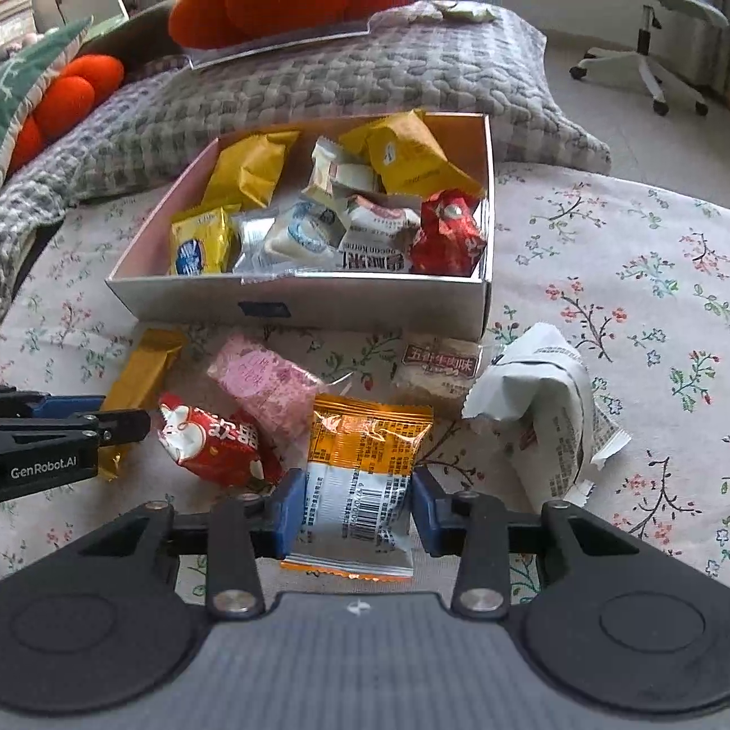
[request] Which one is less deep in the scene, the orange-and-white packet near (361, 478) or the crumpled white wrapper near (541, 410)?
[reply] orange-and-white packet
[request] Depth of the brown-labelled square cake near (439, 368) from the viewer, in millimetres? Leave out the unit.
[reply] 197
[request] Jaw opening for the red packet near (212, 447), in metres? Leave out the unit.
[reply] 0.032
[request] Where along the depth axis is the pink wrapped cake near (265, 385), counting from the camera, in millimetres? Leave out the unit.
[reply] 205
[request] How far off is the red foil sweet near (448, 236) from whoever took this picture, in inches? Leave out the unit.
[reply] 7.7
